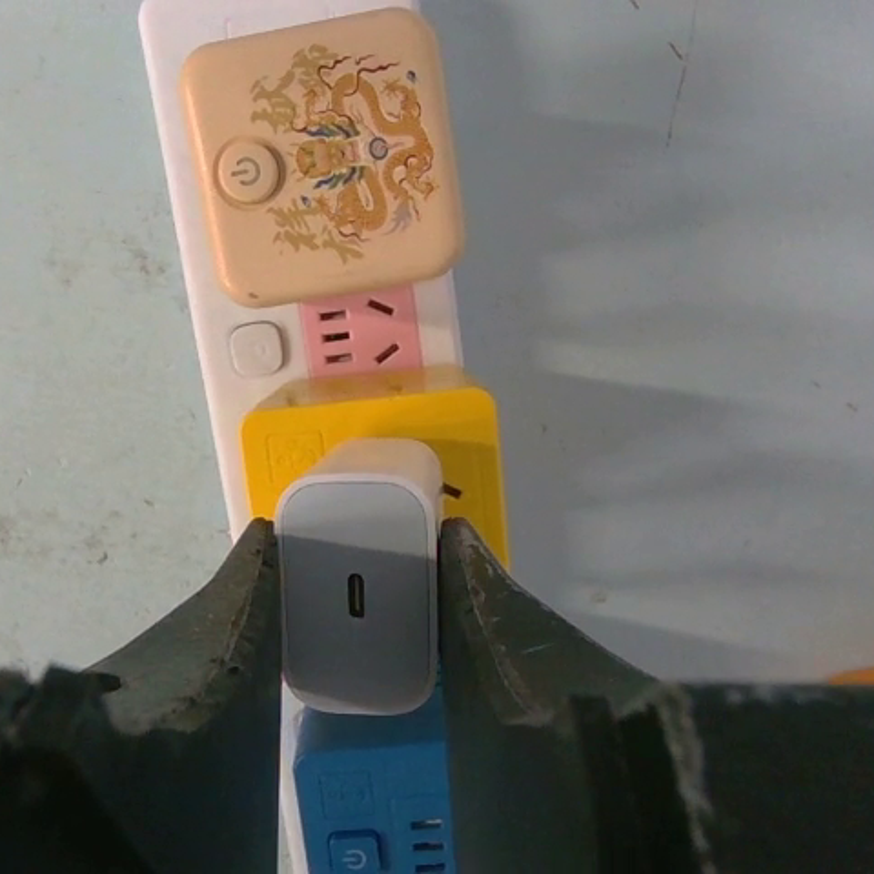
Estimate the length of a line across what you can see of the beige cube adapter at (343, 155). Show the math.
Physical size ≈ 5.1 cm
Endpoints: (199, 182), (450, 136)
Apparent size = √((450 - 199)² + (182 - 136)²) = 255 px
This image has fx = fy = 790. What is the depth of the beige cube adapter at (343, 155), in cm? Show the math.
Depth = focal length · physical size / apparent size = 790 · 5.1 / 255 = 15.8 cm
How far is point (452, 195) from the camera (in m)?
0.155
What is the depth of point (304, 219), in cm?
15.7
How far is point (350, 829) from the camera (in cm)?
17.0
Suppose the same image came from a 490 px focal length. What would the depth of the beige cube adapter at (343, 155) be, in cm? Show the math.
Depth = focal length · physical size / apparent size = 490 · 5.1 / 255 = 9.8 cm
